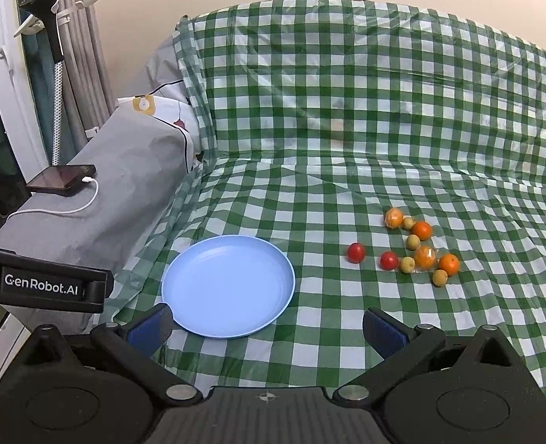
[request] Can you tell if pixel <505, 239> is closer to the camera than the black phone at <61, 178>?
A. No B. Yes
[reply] A. No
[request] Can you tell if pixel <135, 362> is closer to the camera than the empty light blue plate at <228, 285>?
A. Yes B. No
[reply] A. Yes
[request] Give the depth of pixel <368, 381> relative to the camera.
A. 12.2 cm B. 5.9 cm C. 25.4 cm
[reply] B. 5.9 cm
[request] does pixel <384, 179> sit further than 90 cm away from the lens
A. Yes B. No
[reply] B. No
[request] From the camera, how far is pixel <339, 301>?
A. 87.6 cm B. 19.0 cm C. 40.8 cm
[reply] C. 40.8 cm
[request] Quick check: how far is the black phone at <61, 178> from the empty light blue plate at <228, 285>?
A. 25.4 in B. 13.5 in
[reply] B. 13.5 in
